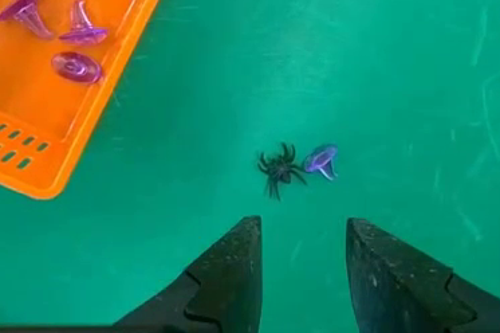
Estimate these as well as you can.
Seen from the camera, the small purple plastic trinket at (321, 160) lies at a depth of 11 inches.
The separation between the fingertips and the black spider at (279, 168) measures 6 inches.
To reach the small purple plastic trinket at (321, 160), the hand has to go right.
